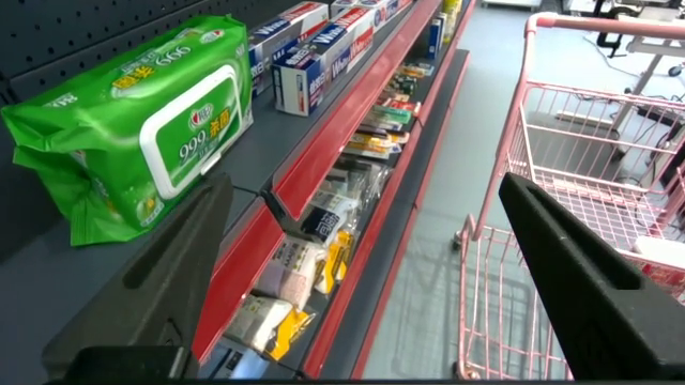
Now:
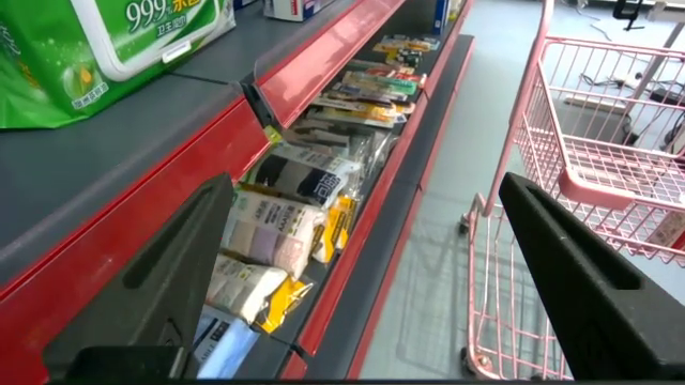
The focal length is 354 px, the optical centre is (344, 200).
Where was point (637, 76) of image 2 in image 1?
[626, 91]
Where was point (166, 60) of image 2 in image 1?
[203, 172]
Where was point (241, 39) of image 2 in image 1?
[259, 135]
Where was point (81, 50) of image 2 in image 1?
[149, 187]
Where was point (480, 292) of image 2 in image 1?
[470, 309]
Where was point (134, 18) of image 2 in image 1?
[184, 155]
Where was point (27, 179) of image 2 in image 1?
hidden
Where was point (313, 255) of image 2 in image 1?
[315, 286]
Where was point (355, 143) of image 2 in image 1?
[353, 178]
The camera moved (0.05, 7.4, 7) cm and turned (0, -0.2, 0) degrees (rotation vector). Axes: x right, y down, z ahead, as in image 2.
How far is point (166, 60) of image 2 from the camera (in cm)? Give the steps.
In image 1: (203, 172)
Lens distortion: small
Corrected for the turn = (203, 172) rotated by (0, 0.2, 0) degrees = (204, 172)
Disparity in y = 172 − 60 = 112 px
Pixels from centre = 172 − 200 = -28 px
Depth = (focal length × move down − pixels from centre × move ahead) ÷ disparity = (354 × 7.4 − (-28) × 7) ÷ 112 = (2619.6 − (-196)) ÷ 112 = 2815.6 ÷ 112 = 25.1 cm
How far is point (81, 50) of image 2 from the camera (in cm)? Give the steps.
In image 1: (149, 187)
Lens distortion: small
Corrected for the turn = (149, 187) rotated by (0, 0.2, 0) degrees = (151, 187)
Disparity in y = 187 − 50 = 137 px
Pixels from centre = 187 − 200 = -13 px
Depth = (focal length × move down − pixels from centre × move ahead) ÷ disparity = (354 × 7.4 − (-13) × 7) ÷ 137 = (2619.6 − (-91)) ÷ 137 = 2710.6 ÷ 137 = 19.8 cm
